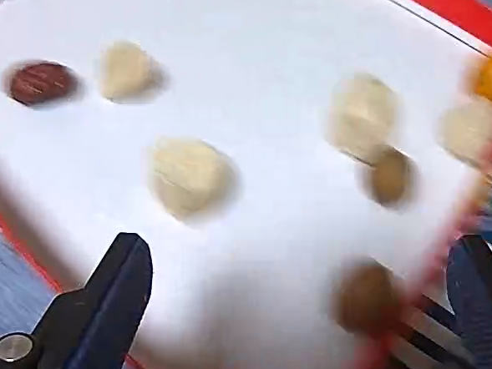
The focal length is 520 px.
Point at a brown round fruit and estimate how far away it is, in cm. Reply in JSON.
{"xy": [43, 81], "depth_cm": 20.3}
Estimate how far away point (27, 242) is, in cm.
16.9
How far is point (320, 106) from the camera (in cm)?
24.3
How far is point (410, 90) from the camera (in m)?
0.26
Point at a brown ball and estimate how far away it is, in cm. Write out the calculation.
Location: (368, 304)
Edge pixels: (334, 298), (402, 298)
Size in the image = 402 - 334 = 68 px
Physical size ≈ 2.3 cm
Distance = focal length × physical size / size in the image = 520 × 2.3 / 68 = 17.6 cm
